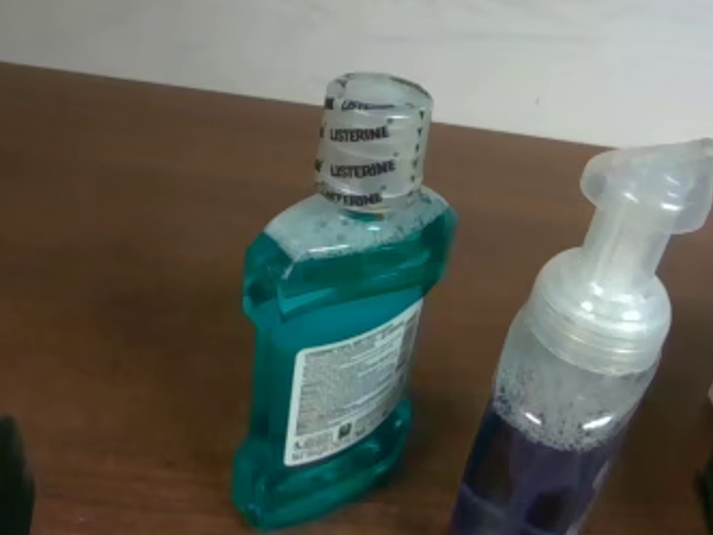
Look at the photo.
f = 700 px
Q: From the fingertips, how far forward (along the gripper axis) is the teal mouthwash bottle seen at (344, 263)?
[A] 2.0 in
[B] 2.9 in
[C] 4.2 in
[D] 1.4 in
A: C
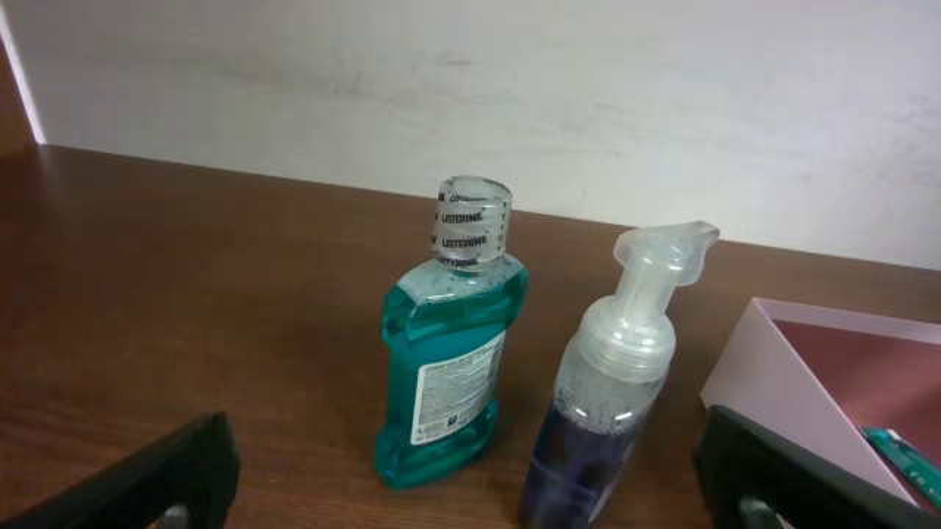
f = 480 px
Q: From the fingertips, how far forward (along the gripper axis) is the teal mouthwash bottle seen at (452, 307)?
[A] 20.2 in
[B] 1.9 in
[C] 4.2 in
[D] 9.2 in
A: C
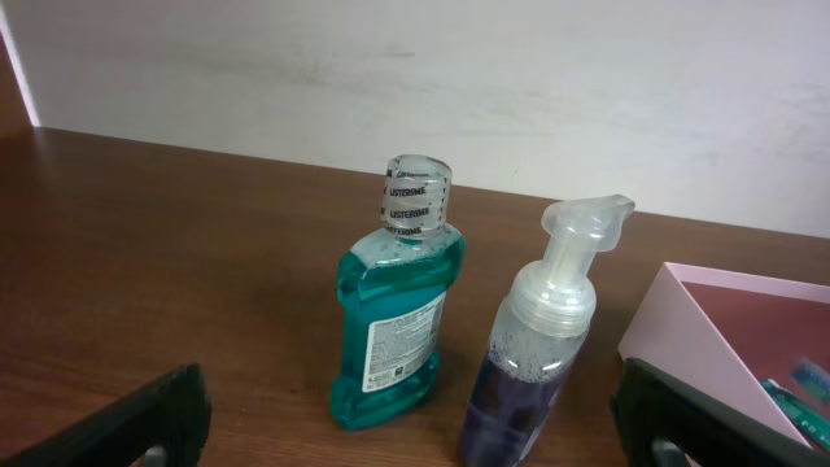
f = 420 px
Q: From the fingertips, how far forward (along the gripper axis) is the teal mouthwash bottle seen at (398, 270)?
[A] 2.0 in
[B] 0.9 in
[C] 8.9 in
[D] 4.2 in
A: D
